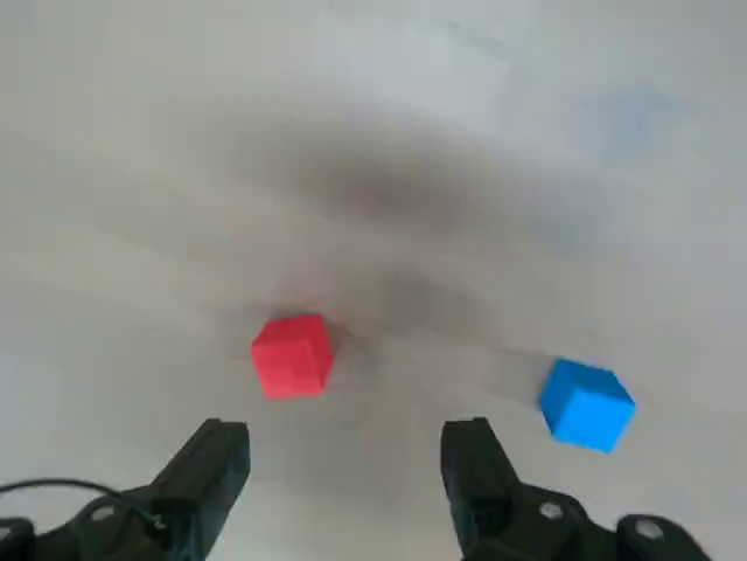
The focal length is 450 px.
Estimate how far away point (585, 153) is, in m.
0.228
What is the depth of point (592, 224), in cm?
24.1
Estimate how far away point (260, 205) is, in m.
0.252
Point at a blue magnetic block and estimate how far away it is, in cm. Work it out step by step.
Pixel: (587, 406)
Endpoints: (575, 444), (598, 367)
Size in the image = √((598 − 575)² + (444 − 367)²) = 80 px
Actual size ≈ 4.8 cm
Depth = focal length × actual size ÷ size in the image = 450 × 4.8 ÷ 80 = 27.0 cm
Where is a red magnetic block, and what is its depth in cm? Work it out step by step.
Pixel: (293, 353)
Endpoints: (252, 362), (332, 351)
Size in the image = √((332 − 252)² + (362 − 351)²) = 81 px
Actual size ≈ 4.8 cm
Depth = focal length × actual size ÷ size in the image = 450 × 4.8 ÷ 81 = 26.7 cm
